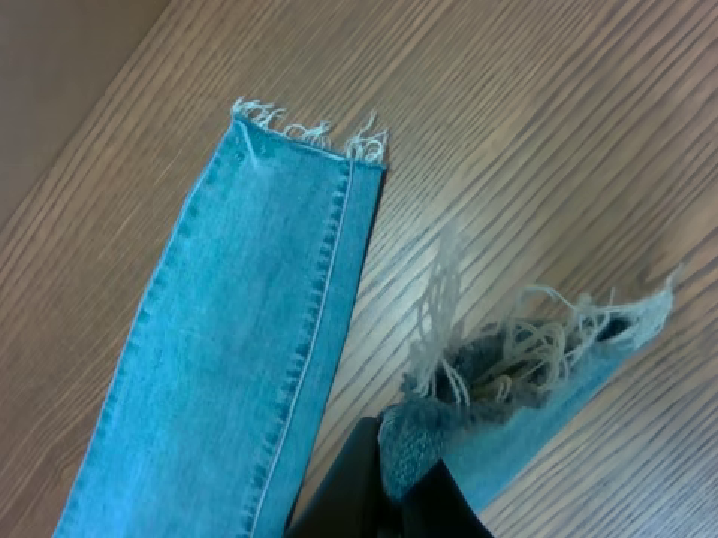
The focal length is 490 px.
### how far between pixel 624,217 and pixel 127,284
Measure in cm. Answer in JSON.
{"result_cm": 35.2}

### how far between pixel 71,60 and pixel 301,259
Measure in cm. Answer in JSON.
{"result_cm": 21.1}

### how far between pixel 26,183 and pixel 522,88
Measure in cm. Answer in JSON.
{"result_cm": 37.8}

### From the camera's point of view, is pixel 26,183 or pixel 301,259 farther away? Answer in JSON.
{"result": "pixel 26,183"}

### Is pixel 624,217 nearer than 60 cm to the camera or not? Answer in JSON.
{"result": true}

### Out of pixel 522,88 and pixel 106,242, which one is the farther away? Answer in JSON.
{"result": "pixel 106,242"}

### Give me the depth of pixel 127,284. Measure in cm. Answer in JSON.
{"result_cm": 37.8}

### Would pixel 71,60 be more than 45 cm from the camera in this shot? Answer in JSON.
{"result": false}

